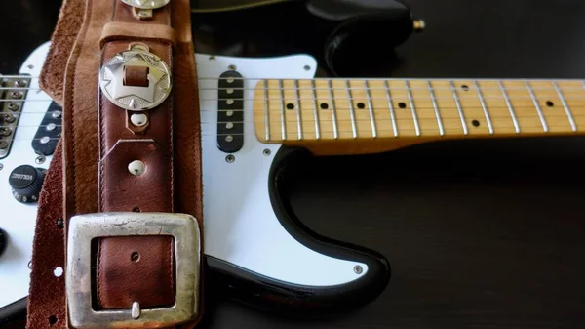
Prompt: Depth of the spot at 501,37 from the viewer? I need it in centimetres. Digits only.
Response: 88.7

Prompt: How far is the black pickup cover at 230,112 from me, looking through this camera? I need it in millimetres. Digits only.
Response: 693

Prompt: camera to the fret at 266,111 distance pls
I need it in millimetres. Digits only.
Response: 693

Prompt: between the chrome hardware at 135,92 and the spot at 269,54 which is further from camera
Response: spot at 269,54

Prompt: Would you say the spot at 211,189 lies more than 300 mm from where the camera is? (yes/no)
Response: yes

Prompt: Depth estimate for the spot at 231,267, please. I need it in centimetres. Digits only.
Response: 63.1

